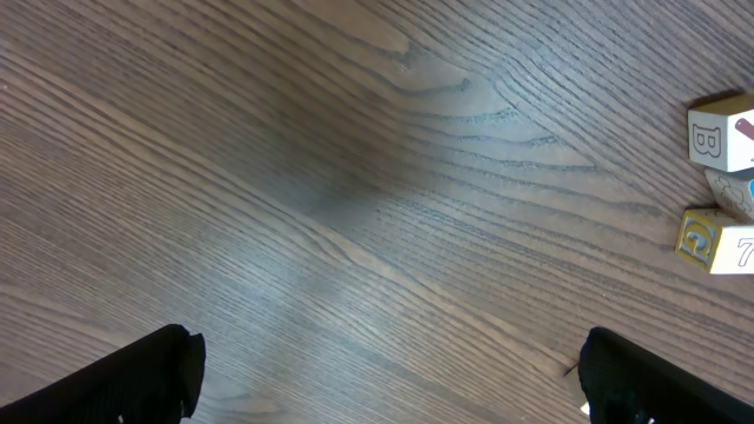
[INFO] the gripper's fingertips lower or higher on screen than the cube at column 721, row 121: lower
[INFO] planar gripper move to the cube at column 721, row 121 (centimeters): 17.5 right, 2.9 up
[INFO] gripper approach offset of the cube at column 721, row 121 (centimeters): 12.3
